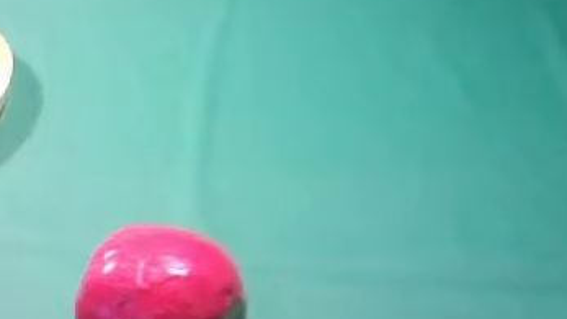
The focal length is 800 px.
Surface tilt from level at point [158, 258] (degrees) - 9 deg
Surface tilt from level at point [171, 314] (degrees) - 40 deg
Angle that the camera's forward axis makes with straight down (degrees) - 48 deg
